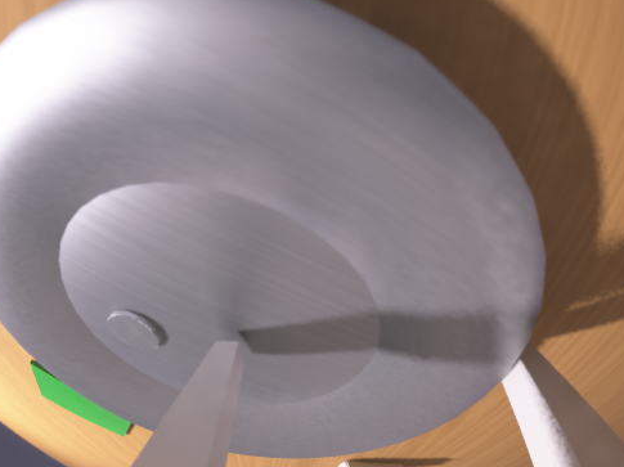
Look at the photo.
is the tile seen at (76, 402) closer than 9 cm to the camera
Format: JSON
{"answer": false}
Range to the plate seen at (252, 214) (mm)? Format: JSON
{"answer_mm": 67}
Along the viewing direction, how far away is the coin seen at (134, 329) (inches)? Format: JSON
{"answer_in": 4}
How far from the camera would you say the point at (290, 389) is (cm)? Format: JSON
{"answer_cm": 11}
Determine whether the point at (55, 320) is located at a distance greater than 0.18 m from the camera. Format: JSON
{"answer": false}
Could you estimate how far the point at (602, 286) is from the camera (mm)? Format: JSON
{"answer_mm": 81}
